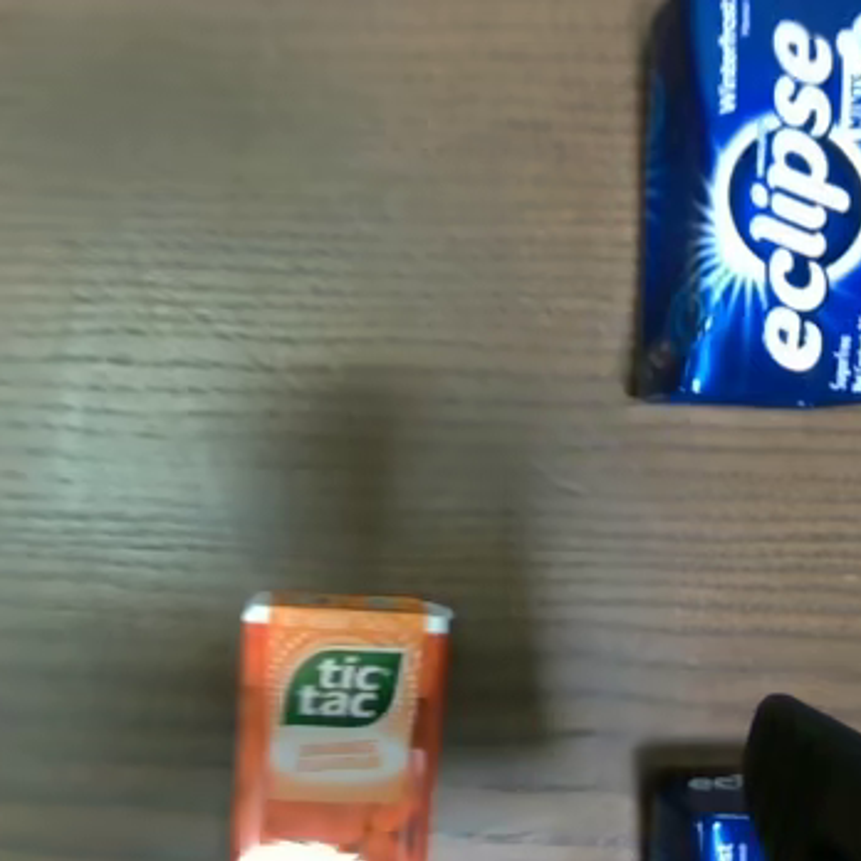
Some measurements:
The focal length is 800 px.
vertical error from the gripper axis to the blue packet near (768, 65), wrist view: 0.072 m up
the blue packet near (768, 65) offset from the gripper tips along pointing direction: 0.092 m
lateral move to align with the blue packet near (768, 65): 0.070 m to the right
